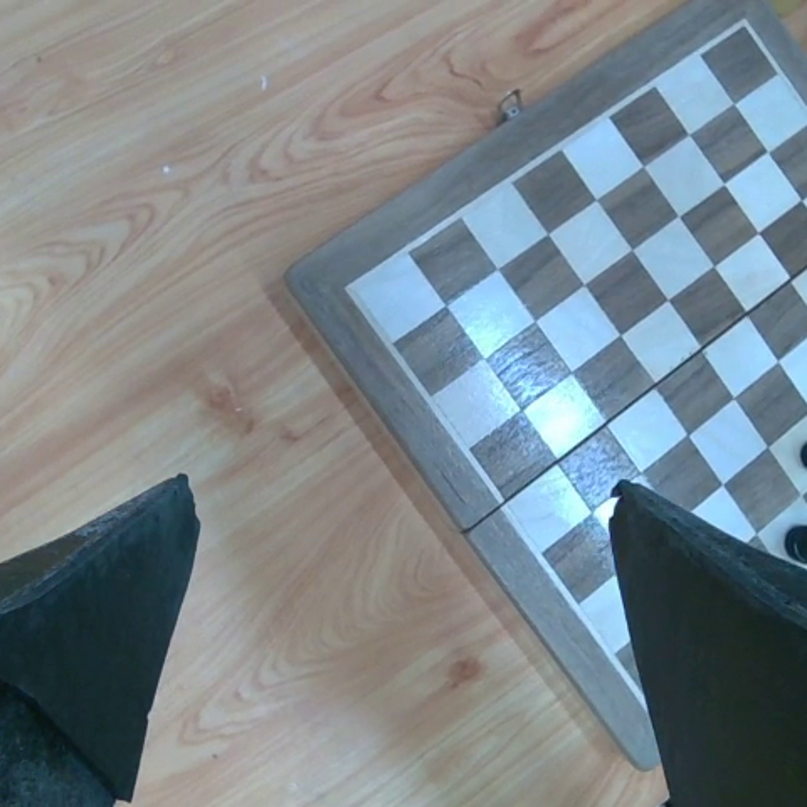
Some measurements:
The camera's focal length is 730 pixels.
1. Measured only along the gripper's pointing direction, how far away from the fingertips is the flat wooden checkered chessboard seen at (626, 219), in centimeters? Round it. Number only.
21
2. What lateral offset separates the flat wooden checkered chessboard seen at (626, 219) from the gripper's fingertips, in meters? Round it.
0.11 to the right
